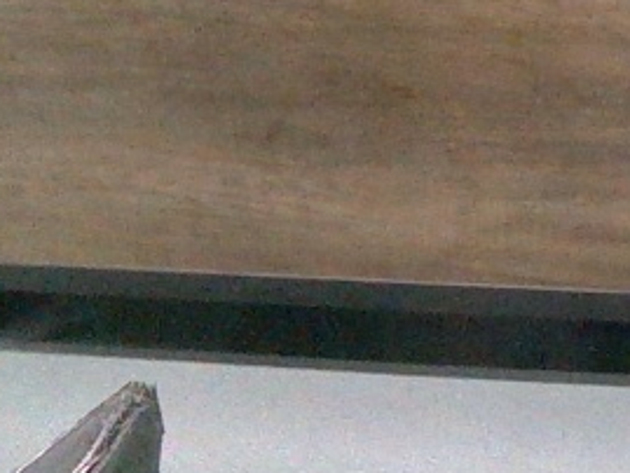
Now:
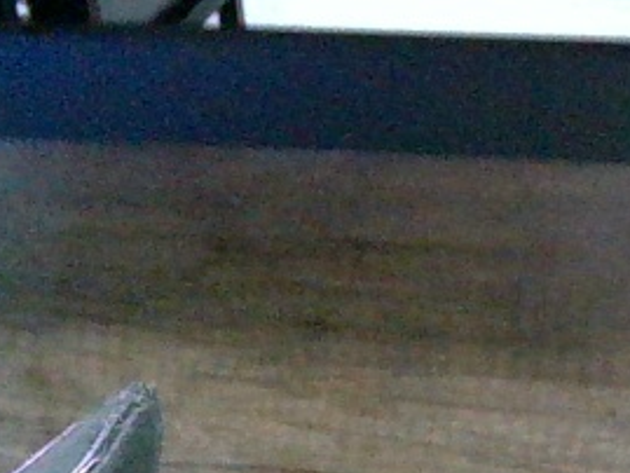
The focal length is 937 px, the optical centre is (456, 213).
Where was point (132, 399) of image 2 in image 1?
on the gripper
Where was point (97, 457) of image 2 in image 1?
on the gripper
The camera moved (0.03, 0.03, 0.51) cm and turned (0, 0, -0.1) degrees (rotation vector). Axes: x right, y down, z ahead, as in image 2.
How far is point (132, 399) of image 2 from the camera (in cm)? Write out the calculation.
Same point in image 1: it moves with the camera, so can't triangulate
Depth by eye ≈ 9.4 cm
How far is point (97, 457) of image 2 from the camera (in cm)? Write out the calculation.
Same point in image 1: it moves with the camera, so can't triangulate
Depth by eye ≈ 8.5 cm
